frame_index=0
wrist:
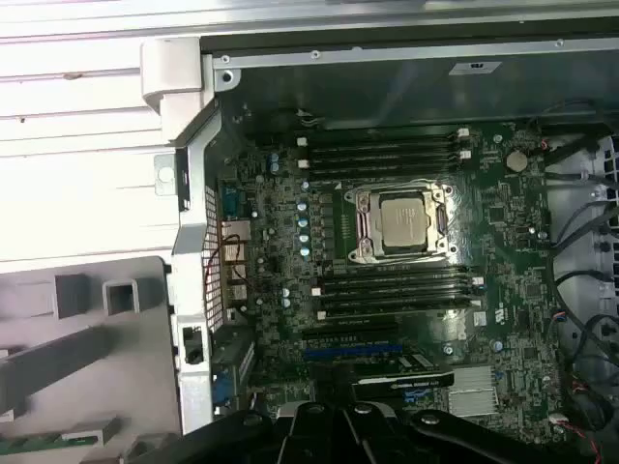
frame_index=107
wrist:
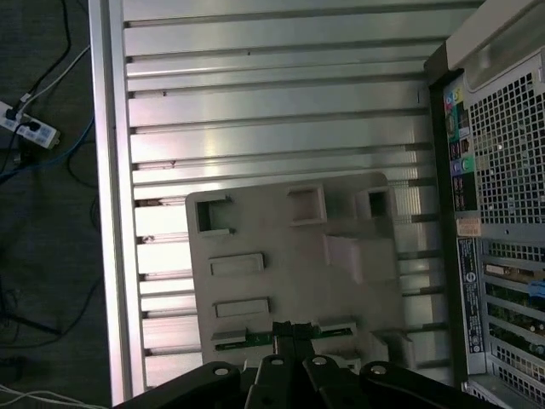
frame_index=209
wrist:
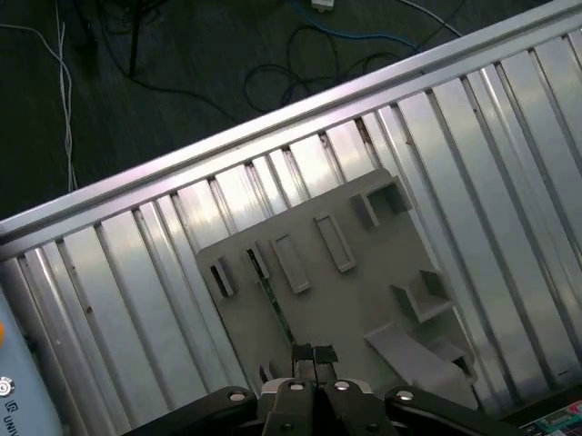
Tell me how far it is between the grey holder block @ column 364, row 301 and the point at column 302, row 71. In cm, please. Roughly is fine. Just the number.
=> 104
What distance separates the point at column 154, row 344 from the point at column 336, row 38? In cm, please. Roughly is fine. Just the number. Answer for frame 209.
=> 118
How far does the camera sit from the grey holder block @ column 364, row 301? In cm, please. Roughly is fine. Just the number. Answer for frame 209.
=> 35
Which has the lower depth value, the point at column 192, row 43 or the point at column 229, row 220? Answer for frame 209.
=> point at column 229, row 220
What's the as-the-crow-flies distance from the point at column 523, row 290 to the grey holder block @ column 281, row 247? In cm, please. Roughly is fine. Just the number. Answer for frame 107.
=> 22
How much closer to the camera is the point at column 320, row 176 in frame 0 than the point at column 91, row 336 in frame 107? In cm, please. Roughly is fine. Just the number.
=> 80
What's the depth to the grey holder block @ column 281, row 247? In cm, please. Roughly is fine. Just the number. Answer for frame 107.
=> 36
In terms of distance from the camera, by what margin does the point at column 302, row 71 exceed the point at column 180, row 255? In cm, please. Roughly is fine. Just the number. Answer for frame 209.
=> 85
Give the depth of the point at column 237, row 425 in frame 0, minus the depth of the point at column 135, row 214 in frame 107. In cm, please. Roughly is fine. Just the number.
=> -25
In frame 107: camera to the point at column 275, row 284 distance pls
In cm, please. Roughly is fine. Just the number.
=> 35
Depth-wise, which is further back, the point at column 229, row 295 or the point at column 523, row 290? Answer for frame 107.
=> point at column 229, row 295
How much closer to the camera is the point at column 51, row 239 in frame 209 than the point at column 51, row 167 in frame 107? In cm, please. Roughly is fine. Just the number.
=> 83
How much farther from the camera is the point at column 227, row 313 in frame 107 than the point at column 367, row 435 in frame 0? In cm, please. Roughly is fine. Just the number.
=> 24
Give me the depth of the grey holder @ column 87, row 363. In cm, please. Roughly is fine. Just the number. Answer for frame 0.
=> 33
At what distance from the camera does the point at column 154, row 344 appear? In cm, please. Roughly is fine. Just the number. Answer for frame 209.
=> 35
